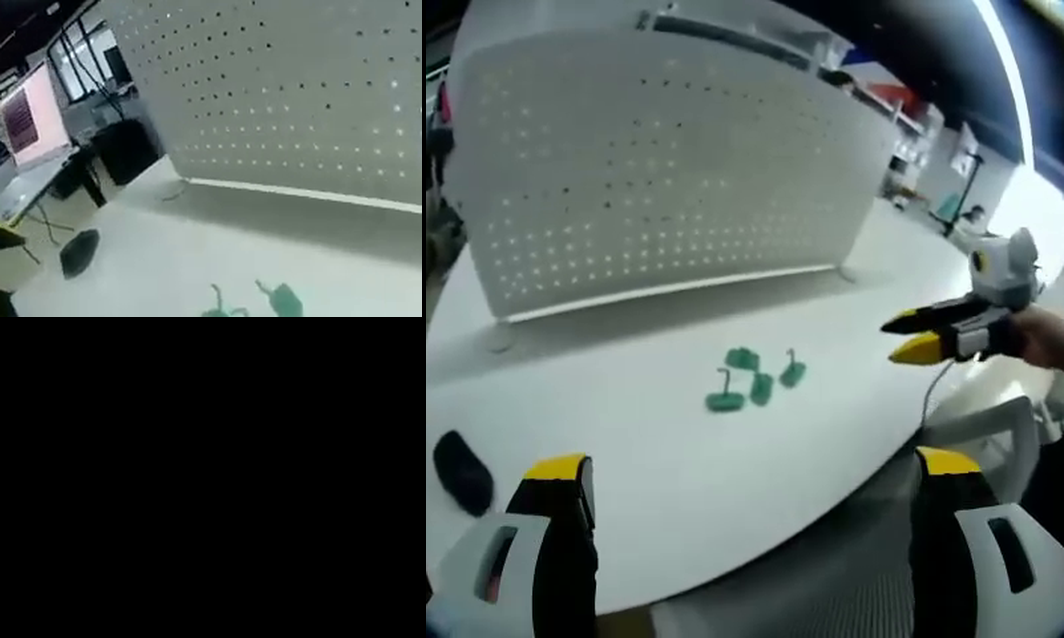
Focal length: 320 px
Please report the distance between the lens and the spot at pixel (x=385, y=263). About 26.4 cm
From the camera, how far is the spot at pixel (x=415, y=313)? About 20.3 cm
Seen from the camera, which is farther off, the spot at pixel (x=211, y=20) or the spot at pixel (x=84, y=204)? The spot at pixel (x=84, y=204)
Need to know how much deeper the spot at pixel (x=53, y=213) is than the spot at pixel (x=244, y=83). About 294.6 cm
distance camera the spot at pixel (x=62, y=112) About 70.7 cm
